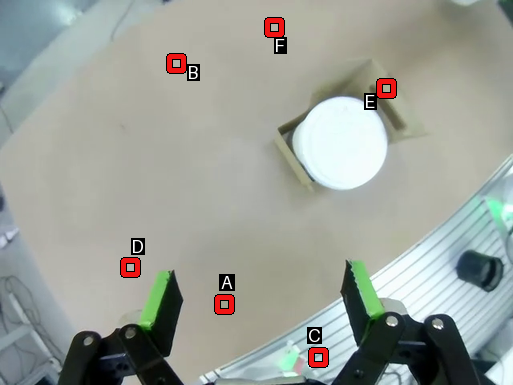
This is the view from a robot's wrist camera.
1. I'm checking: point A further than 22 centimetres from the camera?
yes
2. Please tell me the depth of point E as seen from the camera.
~22.9 centimetres
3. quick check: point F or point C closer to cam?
point F
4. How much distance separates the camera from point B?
~44.1 centimetres
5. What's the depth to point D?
~45.1 centimetres
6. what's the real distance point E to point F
~29.4 centimetres
